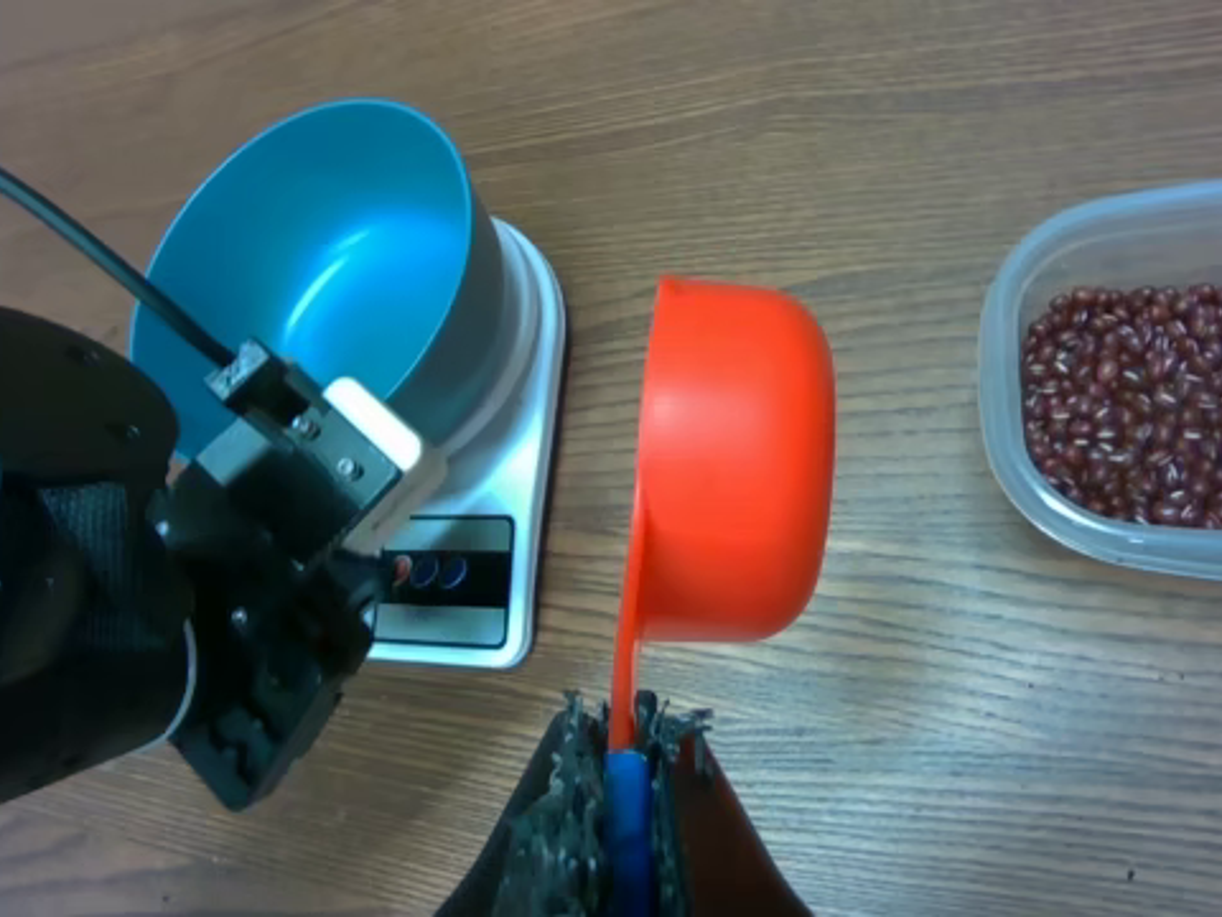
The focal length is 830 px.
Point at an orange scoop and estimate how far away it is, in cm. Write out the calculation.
Location: (737, 424)
Opposite edges: (635, 513), (824, 533)
Size in pixels = √((824 − 635)² + (533 − 513)²) = 190 px
Real size ≈ 2.5 cm
Depth = focal length × real size / size in pixels = 830 × 2.5 / 190 = 10.9 cm
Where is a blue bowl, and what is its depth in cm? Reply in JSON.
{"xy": [329, 253], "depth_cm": 40.1}
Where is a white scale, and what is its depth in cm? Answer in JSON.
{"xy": [454, 620], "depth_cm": 35.1}
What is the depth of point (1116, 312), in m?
0.280
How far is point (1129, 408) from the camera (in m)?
0.259
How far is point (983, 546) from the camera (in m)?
0.306
